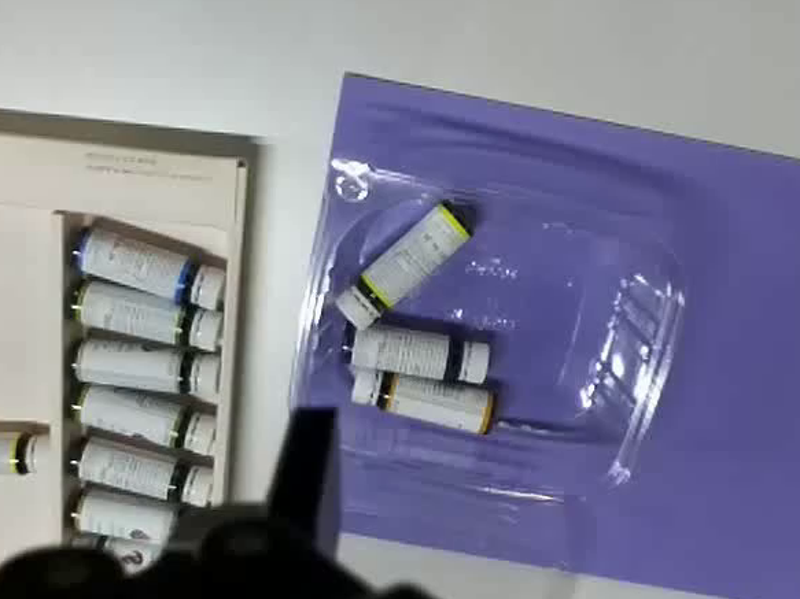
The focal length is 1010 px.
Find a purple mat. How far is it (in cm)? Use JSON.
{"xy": [793, 291], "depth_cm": 55.0}
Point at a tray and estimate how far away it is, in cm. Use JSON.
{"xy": [63, 167], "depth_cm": 50.3}
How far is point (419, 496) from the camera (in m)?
0.585
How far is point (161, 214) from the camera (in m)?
0.513
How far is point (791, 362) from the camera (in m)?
0.563
